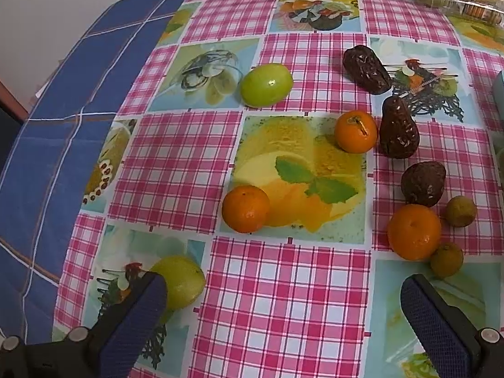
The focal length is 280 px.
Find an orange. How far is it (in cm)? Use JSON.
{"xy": [415, 227], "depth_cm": 16.7}
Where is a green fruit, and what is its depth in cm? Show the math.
Pixel: (267, 83)
Edges: (240, 93), (291, 76)
Span in pixels = √((291 - 240)² + (93 - 76)²) = 54 px
Real span ≈ 4.8 cm
Distance from the camera = focal length · real span / span in pixels = 280 · 4.8 / 54 = 24.9 cm
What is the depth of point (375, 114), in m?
0.24
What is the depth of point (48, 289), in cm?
21.3
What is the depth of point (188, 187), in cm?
23.7
